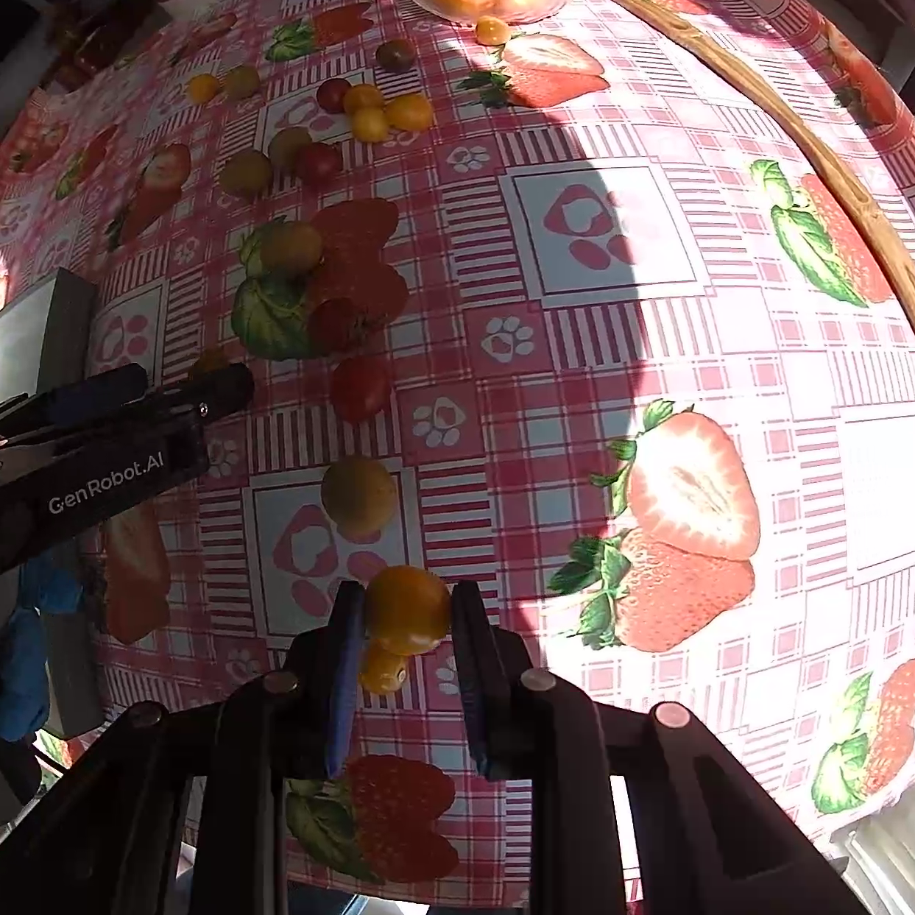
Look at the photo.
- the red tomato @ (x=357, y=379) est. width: 2.1 centimeters.
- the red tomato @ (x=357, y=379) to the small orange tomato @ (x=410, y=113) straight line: 13.6 centimeters.
